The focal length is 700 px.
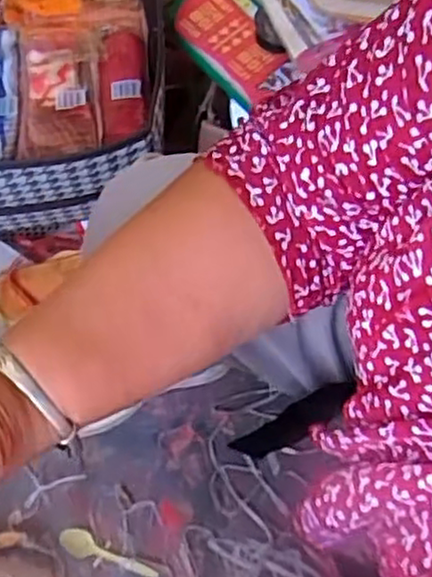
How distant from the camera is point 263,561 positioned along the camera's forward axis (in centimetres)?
79.6

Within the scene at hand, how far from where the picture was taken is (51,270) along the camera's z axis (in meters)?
0.837

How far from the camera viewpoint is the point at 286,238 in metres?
0.362

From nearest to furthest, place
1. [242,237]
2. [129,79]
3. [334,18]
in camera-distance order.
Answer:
[242,237] → [334,18] → [129,79]

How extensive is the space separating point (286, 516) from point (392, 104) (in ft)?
2.038

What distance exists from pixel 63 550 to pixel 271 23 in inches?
23.46

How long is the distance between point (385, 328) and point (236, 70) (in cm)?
45.5

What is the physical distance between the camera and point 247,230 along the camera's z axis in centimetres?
35.2

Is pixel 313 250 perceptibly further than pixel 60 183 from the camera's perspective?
No

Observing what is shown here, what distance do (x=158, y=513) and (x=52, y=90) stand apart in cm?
48.0

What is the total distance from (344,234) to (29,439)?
179 mm

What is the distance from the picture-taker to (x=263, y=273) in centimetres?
35.9

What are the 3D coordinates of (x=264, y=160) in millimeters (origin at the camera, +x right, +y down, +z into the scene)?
(25, -67, 363)

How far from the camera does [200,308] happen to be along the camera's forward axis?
13.45 inches

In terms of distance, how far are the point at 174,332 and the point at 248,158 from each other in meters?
0.100

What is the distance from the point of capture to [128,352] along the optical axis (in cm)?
32.2

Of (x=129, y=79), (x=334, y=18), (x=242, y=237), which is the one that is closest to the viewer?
(x=242, y=237)

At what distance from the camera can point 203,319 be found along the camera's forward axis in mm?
345

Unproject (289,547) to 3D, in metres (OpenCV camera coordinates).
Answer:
(0.072, 0.265, 0.809)

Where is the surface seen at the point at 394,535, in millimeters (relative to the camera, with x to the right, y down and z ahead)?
(73, 101, 329)

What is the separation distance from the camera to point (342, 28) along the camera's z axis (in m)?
0.651

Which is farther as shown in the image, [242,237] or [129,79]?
[129,79]
